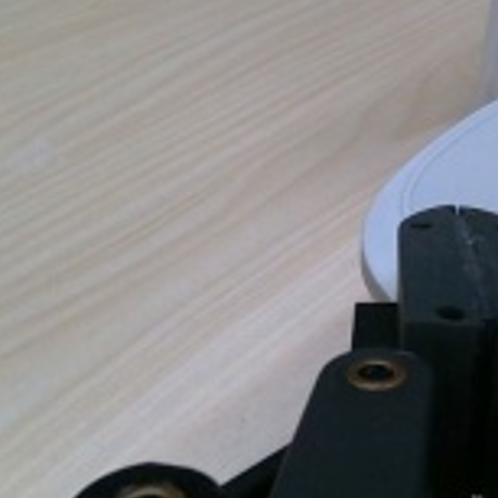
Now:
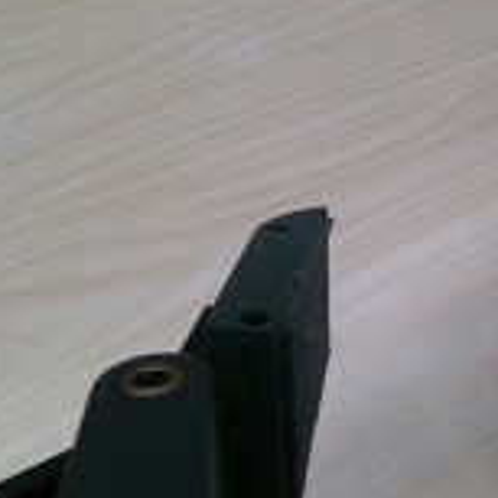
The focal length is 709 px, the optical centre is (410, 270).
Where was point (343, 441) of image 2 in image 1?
out of view
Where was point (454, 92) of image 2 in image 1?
[257, 160]
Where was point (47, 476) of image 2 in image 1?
on the gripper
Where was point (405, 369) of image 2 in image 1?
hidden
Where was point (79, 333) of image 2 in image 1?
out of view
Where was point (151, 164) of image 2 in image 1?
out of view
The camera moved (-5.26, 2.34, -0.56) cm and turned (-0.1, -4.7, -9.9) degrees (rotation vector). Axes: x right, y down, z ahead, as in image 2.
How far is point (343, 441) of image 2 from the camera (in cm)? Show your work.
Same point in image 1: out of view, so can't triangulate
Depth ≈ 21.0 cm
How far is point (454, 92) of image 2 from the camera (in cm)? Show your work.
Same point in image 1: (257, 160)
Lens distortion: small
Without the rotation = (257, 160) rotated by (0.1, 4.7, 9.9) degrees = (338, 141)
Parallax in x = 338 - 454 = -116 px
Pixels from centre = 338 - 410 = -72 px
Depth = (focal length * move right - pixels from centre * move ahead) / parallax = (709 * (-5.26) - (-72) * (-0.56)) / (-116) = (-3729.34 - 40.32) / (-116) = -3769.66 / (-116) = 32.5 cm
